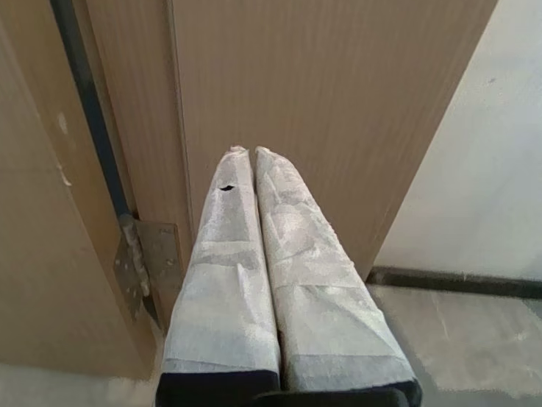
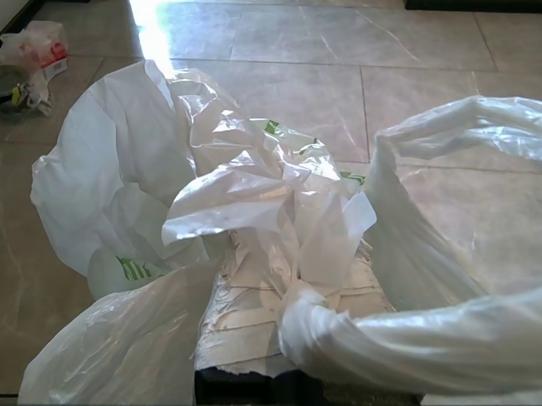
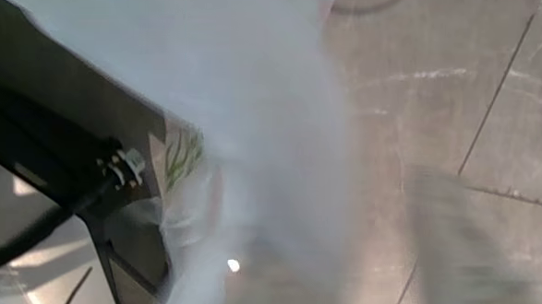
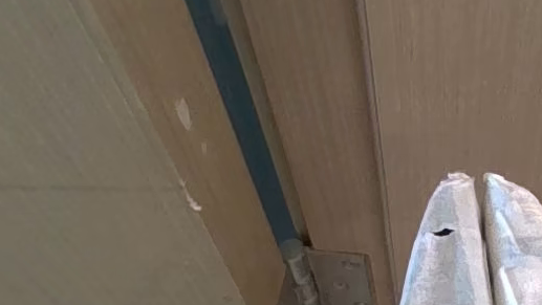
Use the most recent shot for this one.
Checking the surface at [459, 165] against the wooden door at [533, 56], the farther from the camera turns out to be the surface at [459, 165].
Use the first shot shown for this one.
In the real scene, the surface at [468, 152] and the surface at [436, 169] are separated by 4.3 cm, point to point.
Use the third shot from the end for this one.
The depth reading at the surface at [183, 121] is 17.9 cm.
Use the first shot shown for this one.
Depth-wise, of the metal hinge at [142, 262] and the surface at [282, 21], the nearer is the surface at [282, 21].
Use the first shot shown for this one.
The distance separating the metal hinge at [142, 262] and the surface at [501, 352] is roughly 58.8 cm.
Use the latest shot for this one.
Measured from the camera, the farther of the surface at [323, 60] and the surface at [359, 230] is the surface at [359, 230].
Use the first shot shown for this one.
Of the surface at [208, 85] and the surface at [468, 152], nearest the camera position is the surface at [208, 85].
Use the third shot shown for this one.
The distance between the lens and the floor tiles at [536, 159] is 66.9 cm.
